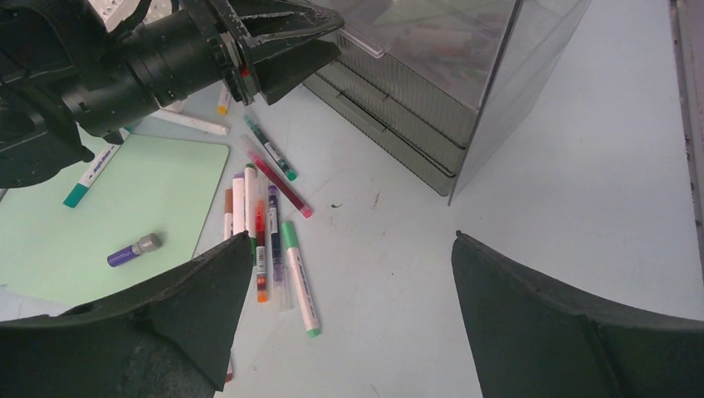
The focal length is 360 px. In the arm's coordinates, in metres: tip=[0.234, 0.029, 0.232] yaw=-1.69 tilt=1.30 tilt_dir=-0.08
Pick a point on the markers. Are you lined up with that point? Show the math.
Markers: at (261, 232)
Spot straight below the gripper: (380, 304)
Error right in the image ≈ -0.127 m
Error up in the image ≈ 0.077 m
Image right, in the arm's axes = (cos(yaw), sin(yaw)) = (cos(-1.69), sin(-1.69)) = (-0.119, -0.993)
Image up, in the arm's axes = (-sin(yaw), cos(yaw)) = (0.993, -0.119)
Move = error right · image right + error up · image up = -0.127 · (-0.119, -0.993) + 0.077 · (0.993, -0.119) = (0.092, 0.117) m
Goal = tip + move = (0.234, 0.029) + (0.092, 0.117) = (0.326, 0.146) m
Length of the move = √(0.092² + 0.117²) = 0.149 m
Lined up (within 0.02 m)? 0.149 ≥ 0.02, so no
